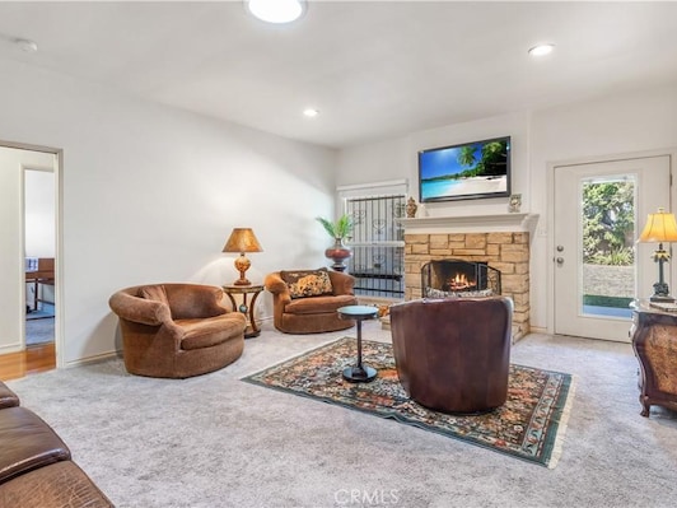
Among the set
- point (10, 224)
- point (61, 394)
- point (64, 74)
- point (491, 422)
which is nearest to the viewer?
point (491, 422)

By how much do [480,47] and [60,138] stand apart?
3.61 metres

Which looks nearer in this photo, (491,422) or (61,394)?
(491,422)

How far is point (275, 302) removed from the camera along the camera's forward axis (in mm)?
4898

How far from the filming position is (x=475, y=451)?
2.06 m

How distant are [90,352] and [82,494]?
3.18 metres

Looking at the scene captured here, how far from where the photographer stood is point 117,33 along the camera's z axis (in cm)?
282

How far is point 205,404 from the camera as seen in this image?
2733 millimetres

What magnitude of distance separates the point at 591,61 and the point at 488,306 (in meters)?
2.44

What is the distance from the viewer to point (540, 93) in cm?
398

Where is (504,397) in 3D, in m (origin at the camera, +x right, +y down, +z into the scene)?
(1.07, 0.93, 2.55)

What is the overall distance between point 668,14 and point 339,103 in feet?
9.02

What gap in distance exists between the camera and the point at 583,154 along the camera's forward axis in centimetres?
425

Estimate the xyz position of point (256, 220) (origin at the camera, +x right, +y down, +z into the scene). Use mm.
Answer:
(-1080, -437, 5253)

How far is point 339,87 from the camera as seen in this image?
150 inches

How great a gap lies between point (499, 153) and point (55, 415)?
4.81 meters

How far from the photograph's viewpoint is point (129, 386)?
3104 mm

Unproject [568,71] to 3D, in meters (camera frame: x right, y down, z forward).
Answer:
(2.02, -1.60, 3.46)

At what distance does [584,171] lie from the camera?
4253 millimetres

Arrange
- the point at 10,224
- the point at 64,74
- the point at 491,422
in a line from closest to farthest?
the point at 491,422 → the point at 64,74 → the point at 10,224

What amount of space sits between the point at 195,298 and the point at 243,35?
98.0 inches

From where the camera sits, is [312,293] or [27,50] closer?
[27,50]

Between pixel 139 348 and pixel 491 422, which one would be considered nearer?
pixel 491 422
